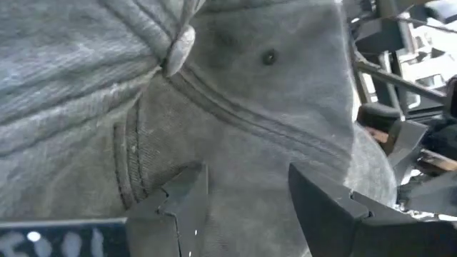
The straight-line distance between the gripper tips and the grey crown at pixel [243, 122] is 0.032 meters.
